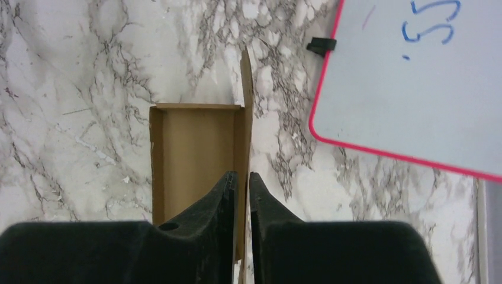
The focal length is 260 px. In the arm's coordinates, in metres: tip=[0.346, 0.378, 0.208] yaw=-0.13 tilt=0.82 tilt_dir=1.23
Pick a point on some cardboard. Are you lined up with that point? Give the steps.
Cardboard: at (199, 132)
Spot straight below the gripper: (216, 148)
Offset right in the picture ≈ -0.021 m
Offset up in the picture ≈ 0.020 m
Picture right, in the arm's axes = (cos(yaw), sin(yaw)) = (cos(-0.13), sin(-0.13)) = (0.992, -0.130)
Picture up, in the arm's axes = (-sin(yaw), cos(yaw)) = (0.130, 0.992)
Move = offset right × picture right + offset up × picture up = -0.021 × (0.992, -0.130) + 0.020 × (0.130, 0.992) = (-0.018, 0.023) m
Goal = tip + move = (0.346, 0.378) + (-0.018, 0.023) = (0.328, 0.401) m
Length of the move = √((-0.018)² + 0.023²) = 0.029 m
Lined up (within 0.02 m)? 0.029 ≥ 0.02, so no
